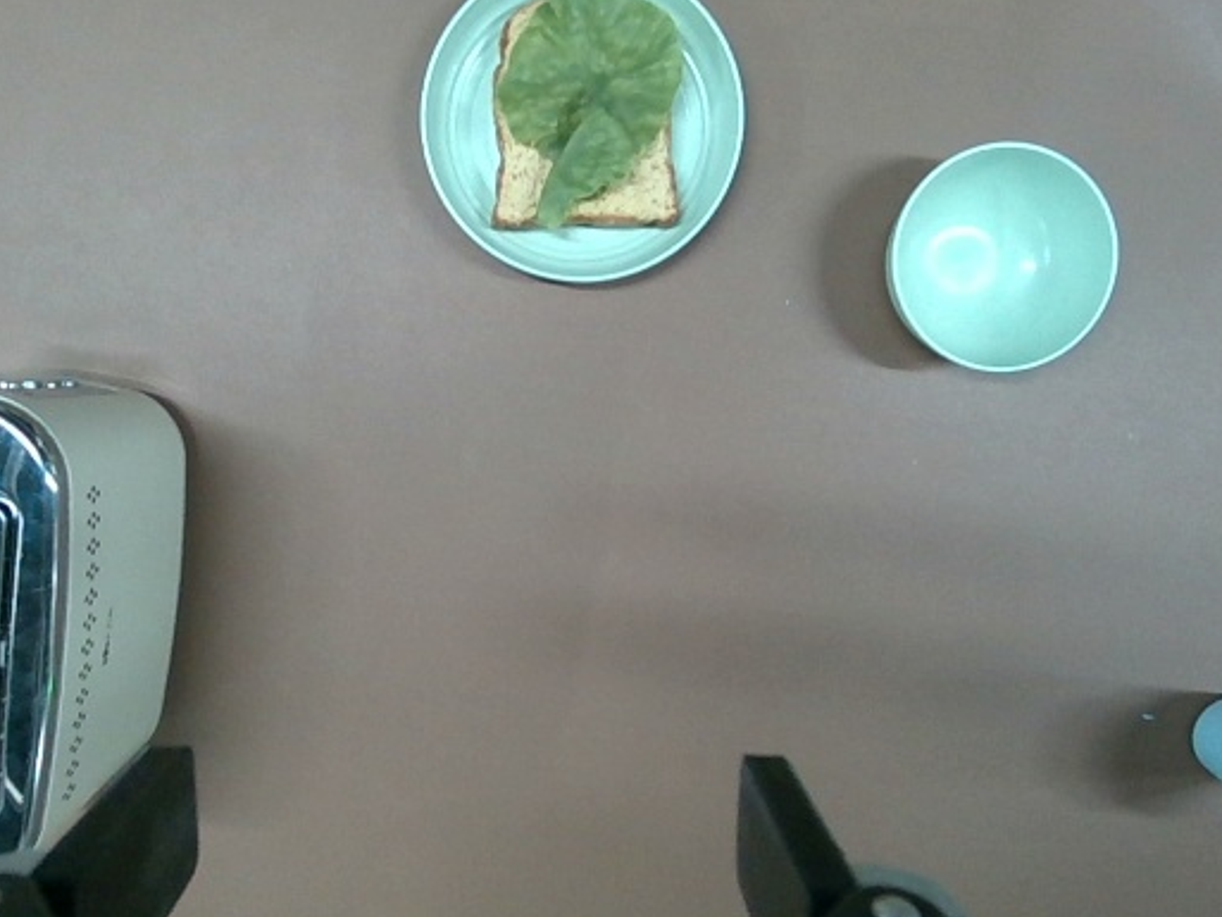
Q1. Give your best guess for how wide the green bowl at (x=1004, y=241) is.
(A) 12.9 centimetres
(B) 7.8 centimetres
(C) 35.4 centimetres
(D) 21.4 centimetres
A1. A

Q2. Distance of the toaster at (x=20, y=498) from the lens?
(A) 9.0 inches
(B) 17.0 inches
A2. B

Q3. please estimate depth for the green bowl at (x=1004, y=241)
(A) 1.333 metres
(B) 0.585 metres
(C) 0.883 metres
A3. B

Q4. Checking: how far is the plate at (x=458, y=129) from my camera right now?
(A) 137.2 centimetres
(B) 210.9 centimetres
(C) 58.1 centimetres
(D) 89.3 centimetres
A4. C

